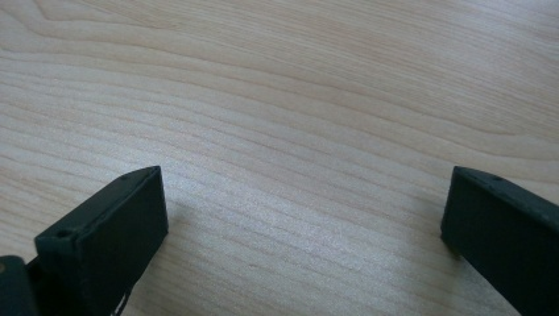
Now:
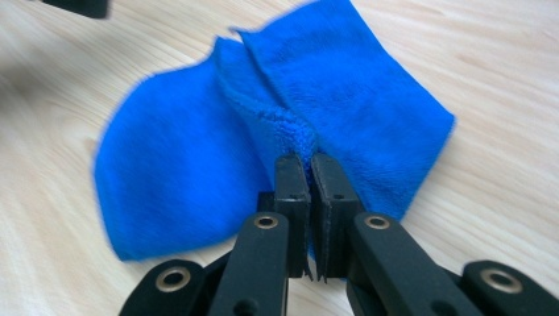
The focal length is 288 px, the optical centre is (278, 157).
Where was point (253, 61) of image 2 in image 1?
out of view
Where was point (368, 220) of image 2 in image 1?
on the gripper
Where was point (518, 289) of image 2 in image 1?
on the gripper
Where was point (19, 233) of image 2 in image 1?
out of view
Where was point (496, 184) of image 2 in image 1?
[293, 78]
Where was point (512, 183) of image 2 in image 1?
[310, 73]
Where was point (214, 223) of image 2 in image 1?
out of view
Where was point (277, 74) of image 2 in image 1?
out of view
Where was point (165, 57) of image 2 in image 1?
out of view
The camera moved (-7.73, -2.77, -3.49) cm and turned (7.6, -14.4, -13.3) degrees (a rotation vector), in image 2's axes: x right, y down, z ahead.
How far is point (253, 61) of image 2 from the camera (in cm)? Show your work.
Match in image 1: out of view, so can't triangulate
Depth by eye ≈ 19.4 cm
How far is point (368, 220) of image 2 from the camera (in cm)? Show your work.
Match in image 1: it moves with the camera, so can't triangulate
Depth by eye ≈ 6.9 cm
